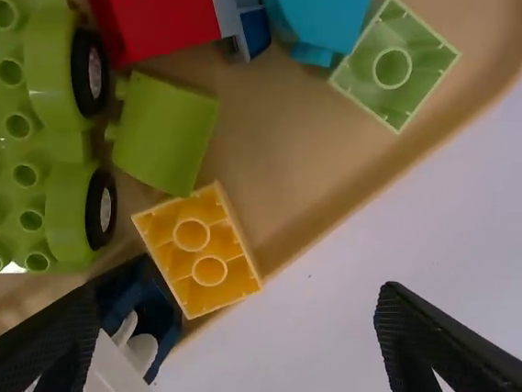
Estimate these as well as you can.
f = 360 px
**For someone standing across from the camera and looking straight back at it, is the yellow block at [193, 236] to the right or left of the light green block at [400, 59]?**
right

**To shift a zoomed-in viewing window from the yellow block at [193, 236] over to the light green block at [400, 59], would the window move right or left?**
right

